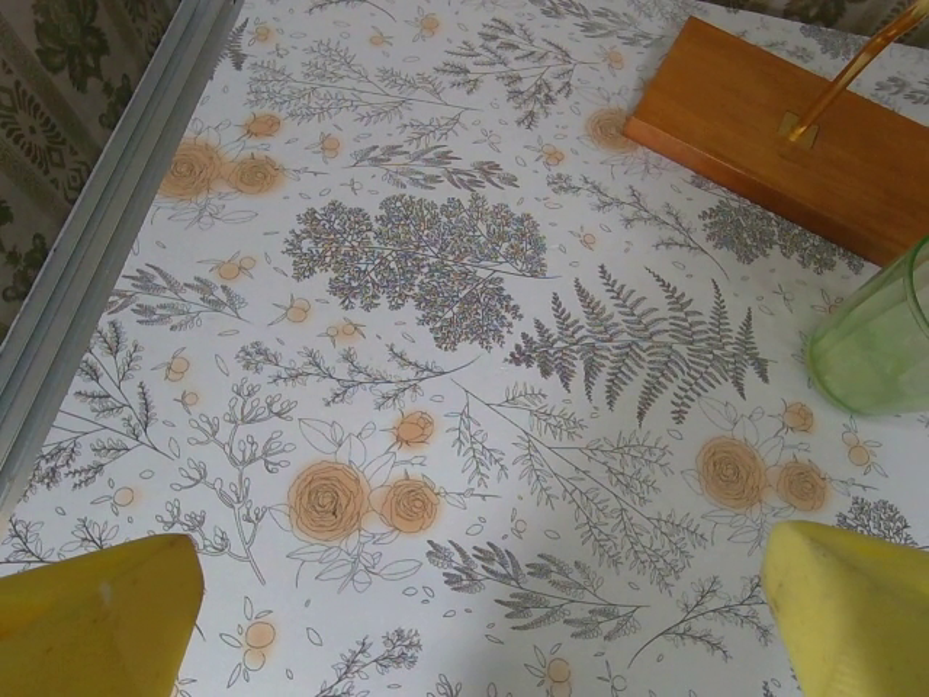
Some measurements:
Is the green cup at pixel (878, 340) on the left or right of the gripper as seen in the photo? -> Right.
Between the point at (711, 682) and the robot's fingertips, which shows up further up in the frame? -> The robot's fingertips.
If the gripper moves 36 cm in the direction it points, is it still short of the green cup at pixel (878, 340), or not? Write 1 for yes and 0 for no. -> 0
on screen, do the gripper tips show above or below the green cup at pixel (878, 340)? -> Below.
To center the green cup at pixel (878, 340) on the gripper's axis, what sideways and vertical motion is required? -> Right by 20.1 cm, then down by 4.5 cm.
